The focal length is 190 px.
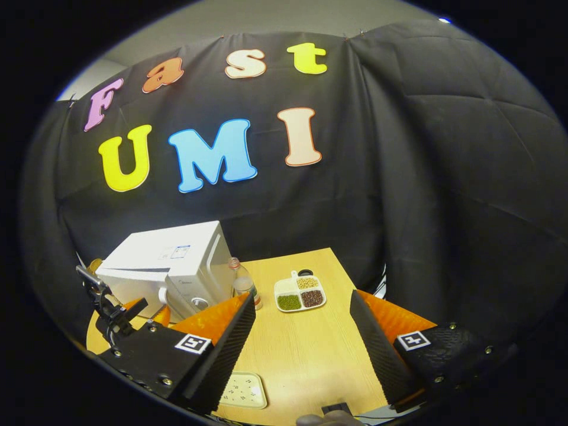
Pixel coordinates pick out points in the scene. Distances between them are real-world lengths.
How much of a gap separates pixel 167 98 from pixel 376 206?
1.197 m

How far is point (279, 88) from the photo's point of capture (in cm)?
68.0

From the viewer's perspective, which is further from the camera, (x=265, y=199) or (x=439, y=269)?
(x=265, y=199)

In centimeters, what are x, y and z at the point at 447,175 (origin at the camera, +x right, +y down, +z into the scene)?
(51.4, -14.2, 42.5)

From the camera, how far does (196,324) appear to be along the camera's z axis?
0.289 feet

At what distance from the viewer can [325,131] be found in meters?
0.773

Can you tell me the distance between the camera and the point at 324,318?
1.485ft

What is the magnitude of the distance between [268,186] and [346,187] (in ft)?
1.199

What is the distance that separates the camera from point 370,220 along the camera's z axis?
0.920 meters

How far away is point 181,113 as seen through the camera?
2.077ft

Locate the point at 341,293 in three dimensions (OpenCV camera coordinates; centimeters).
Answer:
(18.1, 29.6, 54.0)

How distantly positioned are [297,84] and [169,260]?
2.999 feet

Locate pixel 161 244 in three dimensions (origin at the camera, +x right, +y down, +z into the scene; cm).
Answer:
(-38.7, 10.6, 49.8)

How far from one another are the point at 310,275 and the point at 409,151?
0.632 meters

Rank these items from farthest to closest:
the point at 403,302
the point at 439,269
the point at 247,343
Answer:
the point at 403,302 → the point at 439,269 → the point at 247,343

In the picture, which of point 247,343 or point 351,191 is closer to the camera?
point 247,343

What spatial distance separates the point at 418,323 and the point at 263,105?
0.887m

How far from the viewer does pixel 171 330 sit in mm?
69

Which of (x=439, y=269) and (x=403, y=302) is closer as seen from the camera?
(x=439, y=269)

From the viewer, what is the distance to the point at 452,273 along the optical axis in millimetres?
455

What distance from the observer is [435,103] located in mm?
351

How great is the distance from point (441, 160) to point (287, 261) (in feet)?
2.356

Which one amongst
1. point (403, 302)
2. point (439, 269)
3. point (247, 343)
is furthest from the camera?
point (403, 302)
